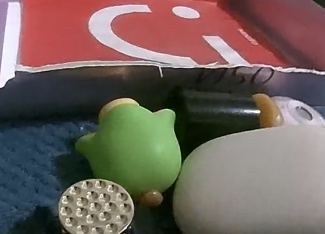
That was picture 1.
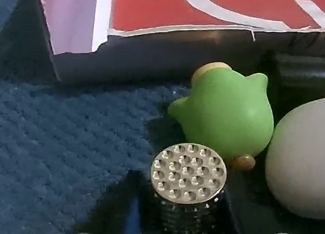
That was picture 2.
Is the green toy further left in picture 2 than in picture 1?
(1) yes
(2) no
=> 2
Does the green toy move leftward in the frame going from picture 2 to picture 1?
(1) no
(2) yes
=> 2
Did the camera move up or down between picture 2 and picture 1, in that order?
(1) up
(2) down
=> 1
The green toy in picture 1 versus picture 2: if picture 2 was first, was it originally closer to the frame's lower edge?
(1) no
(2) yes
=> 1
